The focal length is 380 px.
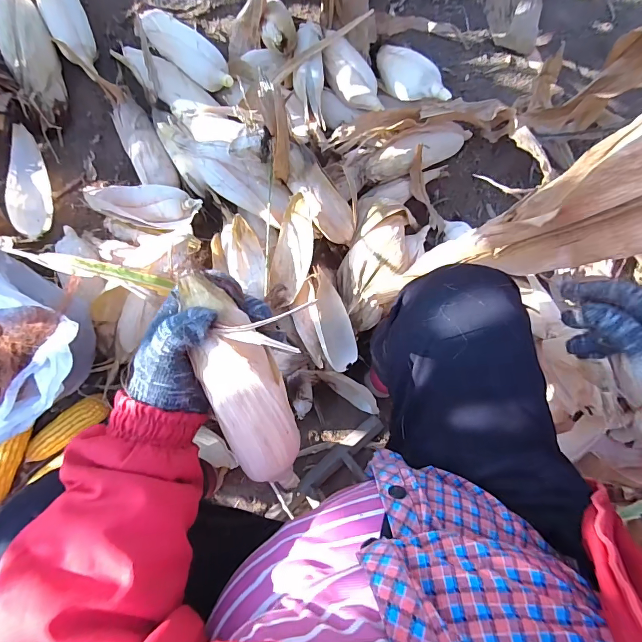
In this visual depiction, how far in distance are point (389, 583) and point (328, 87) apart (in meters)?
0.77

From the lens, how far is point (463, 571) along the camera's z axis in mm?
235

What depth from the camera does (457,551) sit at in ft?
0.84

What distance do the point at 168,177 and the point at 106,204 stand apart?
4.69 inches

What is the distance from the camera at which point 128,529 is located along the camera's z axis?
10.36 inches

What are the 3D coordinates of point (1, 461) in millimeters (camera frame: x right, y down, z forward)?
(-555, 244, 663)

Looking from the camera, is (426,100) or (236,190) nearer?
(236,190)

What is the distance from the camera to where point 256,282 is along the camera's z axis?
25.74 inches

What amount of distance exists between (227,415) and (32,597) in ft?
0.52

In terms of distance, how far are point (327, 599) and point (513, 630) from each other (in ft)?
0.36

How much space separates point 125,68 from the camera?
2.438ft

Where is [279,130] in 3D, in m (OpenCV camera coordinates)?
(-0.056, -0.259, 0.518)

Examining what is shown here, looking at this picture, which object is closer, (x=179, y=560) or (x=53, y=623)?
(x=53, y=623)

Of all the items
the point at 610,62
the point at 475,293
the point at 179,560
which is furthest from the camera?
the point at 610,62

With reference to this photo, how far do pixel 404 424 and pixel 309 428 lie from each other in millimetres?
398

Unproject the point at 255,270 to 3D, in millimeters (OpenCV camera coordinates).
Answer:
(-112, -86, 652)

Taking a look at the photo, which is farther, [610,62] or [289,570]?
[610,62]

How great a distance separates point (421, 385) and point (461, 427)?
0.175 feet

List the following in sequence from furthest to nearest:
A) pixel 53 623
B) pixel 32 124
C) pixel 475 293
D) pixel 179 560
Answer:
pixel 32 124
pixel 475 293
pixel 179 560
pixel 53 623

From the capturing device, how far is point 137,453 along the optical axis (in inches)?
11.18

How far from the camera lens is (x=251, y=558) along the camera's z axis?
334mm

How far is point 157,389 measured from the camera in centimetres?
28.9

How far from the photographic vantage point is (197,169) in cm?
61.9
